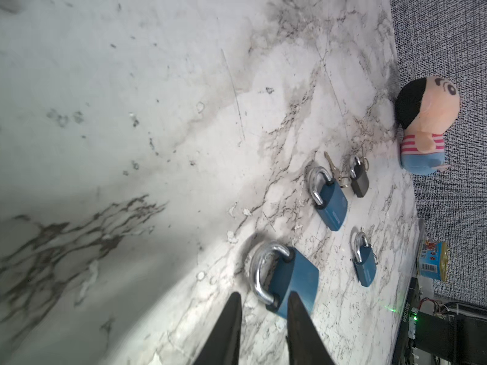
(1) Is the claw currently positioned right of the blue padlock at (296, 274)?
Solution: no
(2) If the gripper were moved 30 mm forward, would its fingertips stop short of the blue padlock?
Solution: yes
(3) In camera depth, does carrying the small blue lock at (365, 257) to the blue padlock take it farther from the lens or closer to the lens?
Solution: closer
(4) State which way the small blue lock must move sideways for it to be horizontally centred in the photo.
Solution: left
